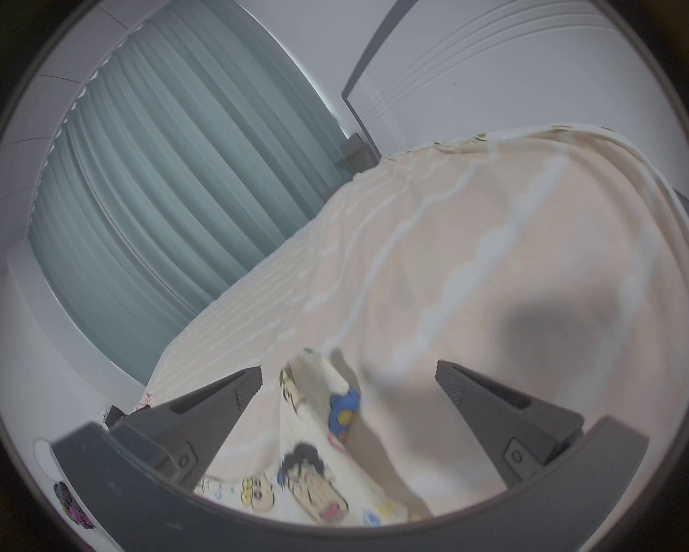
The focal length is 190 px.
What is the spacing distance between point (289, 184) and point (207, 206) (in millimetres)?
575

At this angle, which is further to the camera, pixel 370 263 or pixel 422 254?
pixel 370 263

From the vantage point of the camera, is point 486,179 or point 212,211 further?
point 212,211

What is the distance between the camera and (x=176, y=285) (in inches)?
44.48

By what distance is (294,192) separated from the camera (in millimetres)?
1162

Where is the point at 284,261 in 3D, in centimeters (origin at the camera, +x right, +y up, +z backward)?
(-21.0, 5.5, -64.3)

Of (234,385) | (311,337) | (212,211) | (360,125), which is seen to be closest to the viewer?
(234,385)

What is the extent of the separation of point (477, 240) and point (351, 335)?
13.4 centimetres

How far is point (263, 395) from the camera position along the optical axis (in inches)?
8.34

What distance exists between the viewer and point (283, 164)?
1064 millimetres

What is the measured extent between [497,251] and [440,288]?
0.117ft

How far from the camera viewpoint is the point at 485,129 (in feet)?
0.905

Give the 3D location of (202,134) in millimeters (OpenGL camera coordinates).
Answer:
(-887, 891, -804)

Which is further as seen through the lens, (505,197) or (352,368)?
(352,368)

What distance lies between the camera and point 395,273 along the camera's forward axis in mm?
134

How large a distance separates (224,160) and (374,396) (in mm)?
1392

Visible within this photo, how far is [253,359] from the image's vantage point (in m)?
0.299

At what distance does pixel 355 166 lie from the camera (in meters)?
0.993

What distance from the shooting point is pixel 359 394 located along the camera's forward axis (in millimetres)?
126

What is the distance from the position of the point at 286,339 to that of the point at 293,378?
16.1cm

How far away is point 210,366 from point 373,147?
108.5 cm

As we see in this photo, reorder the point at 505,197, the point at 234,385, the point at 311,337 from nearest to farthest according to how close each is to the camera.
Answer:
the point at 234,385 → the point at 505,197 → the point at 311,337

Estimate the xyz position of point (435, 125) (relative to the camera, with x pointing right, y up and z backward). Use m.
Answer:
(0.256, 0.420, -0.398)
